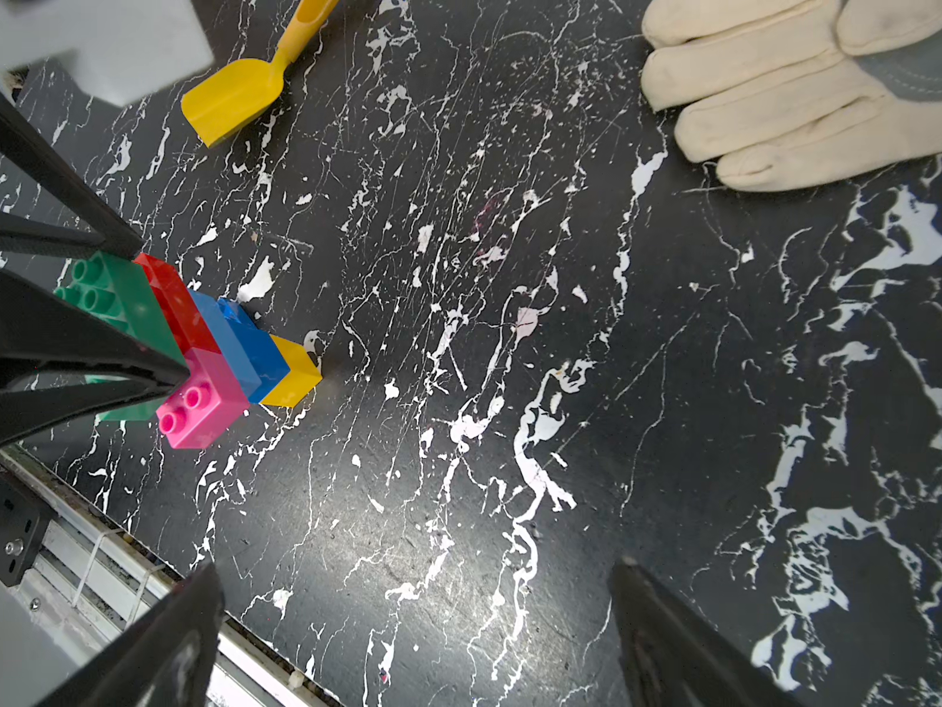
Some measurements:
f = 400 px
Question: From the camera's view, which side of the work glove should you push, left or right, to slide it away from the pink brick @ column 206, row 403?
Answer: left

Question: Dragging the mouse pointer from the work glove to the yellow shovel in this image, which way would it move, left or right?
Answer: left

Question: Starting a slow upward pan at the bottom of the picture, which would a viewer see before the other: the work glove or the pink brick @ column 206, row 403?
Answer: the pink brick

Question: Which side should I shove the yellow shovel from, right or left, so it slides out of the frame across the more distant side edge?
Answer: left

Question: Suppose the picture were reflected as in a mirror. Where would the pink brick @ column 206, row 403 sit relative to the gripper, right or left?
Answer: right

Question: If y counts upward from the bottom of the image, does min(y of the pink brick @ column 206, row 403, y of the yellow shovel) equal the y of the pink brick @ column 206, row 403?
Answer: yes

